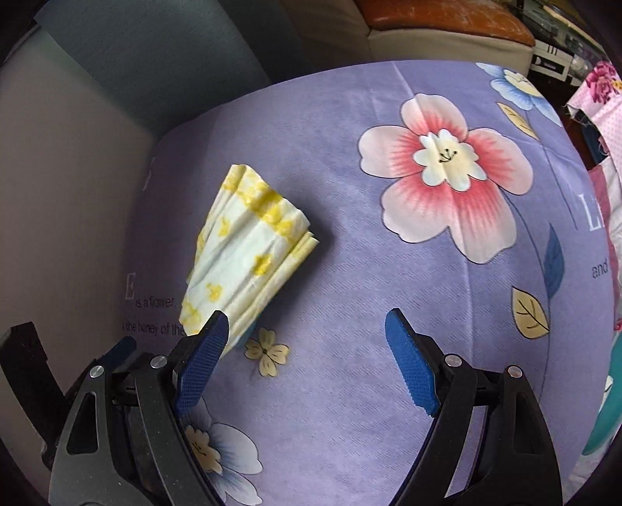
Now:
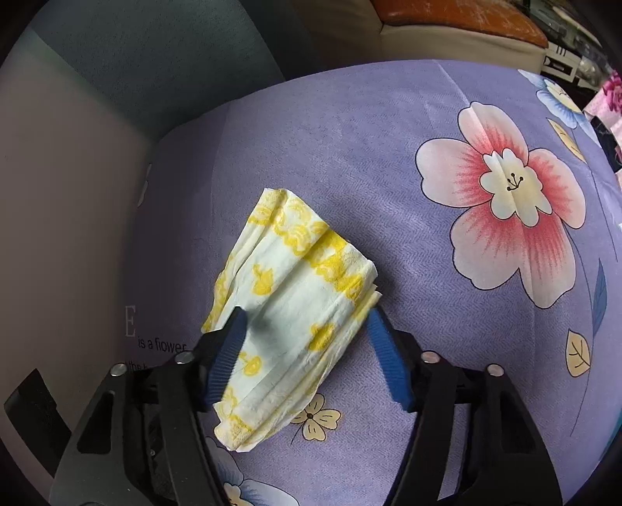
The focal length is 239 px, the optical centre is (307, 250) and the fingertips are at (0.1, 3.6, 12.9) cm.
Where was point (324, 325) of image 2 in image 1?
[264, 255]
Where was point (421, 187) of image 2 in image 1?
[360, 164]
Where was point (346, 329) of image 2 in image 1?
[286, 263]
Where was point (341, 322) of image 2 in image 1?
[278, 254]
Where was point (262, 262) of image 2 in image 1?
[226, 215]
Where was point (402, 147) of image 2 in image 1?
[349, 135]
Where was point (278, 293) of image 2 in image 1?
[234, 235]
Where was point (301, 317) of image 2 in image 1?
[249, 250]
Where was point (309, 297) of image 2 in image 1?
[255, 236]
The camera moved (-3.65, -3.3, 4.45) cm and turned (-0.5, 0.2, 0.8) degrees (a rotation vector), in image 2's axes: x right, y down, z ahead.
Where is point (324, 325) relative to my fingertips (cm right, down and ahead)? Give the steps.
Match in image 1: (264, 255)
Lens distortion: small
Without the rotation = (264, 255) rotated by (0.5, -0.2, -0.8) degrees = (263, 254)
Shift in y = 254 − 325 = -71 px
Pixels from centre = 254 − 250 = 4 px
Depth = (focal length × move down − pixels from centre × move ahead) / shift = (239 × (-3.3) − 4 × 4.45) / (-71) = (-788.7 − 17.8) / (-71) = -806.5 / (-71) = 11.4 cm
Right of the camera = (x − centre x) × depth / focal length = (324 − 307) × 11.4 / 239 = 0.8 cm
Down from the camera = (y − centre y) × depth / focal length = (325 − 250) × 11.4 / 239 = 3.6 cm
Offset = (right, down, depth) − fingertips = (0.8, 3.6, 11.4) − (0.1, 3.6, 12.9) = (0.7, 0.0, -1.5) cm
Is that point where the fingertips would close? yes
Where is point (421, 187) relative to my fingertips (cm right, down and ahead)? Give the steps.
Match in image 1: (360, 164)
Lens distortion: too large to triangulate
Depth by eye ≈ 15.0 cm
Right of the camera ≈ 8.0 cm
Down from the camera ≈ -4.4 cm
Offset = (right, down, depth) − fingertips = (8.0, -4.4, 15.0) − (0.1, 3.6, 12.9) = (7.9, -8.0, 2.1) cm
Is that point where the fingertips would close? no
